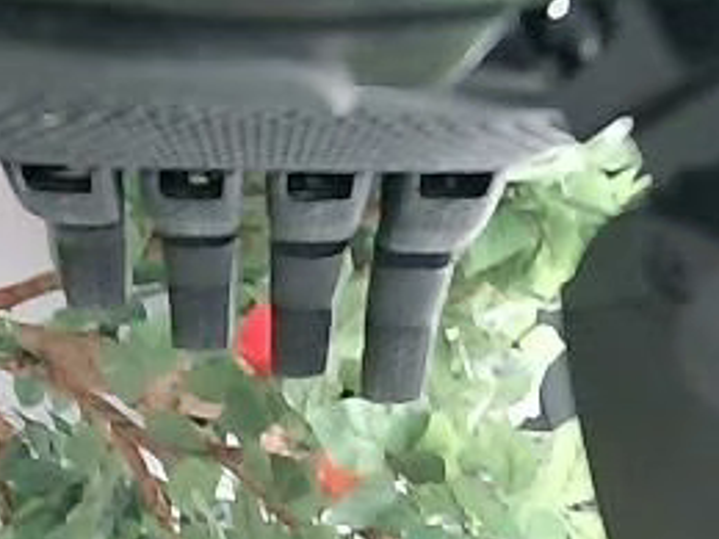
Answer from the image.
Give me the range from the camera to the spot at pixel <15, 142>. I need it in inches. Roughly 2.9 inches from the viewpoint.
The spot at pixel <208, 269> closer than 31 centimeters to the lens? Yes.
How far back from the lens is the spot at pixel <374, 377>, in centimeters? The camera is 16.9 centimeters from the spot at pixel <374, 377>.
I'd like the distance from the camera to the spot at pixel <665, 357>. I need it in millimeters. About 74 millimeters from the camera.
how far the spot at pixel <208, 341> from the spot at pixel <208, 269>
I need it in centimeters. Approximately 1.9 centimeters.
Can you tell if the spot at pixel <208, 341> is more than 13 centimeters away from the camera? Yes.
